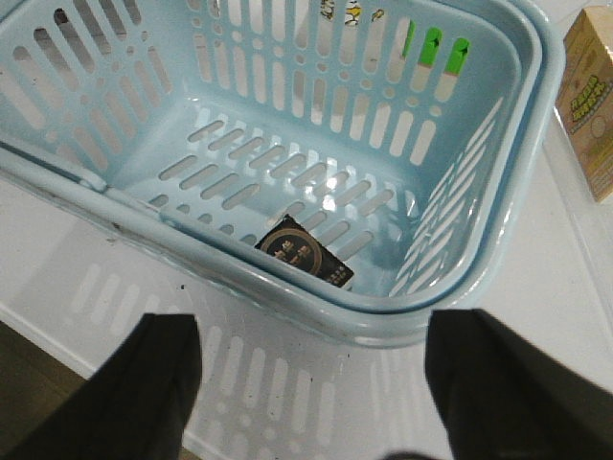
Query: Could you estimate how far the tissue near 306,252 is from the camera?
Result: 36.7 cm
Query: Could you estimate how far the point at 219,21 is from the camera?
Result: 38.1 cm
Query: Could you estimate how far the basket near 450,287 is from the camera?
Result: 19.3 cm
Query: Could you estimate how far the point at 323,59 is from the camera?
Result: 36.3 cm
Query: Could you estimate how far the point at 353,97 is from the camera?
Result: 37.9 cm
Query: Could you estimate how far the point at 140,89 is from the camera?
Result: 40.7 cm
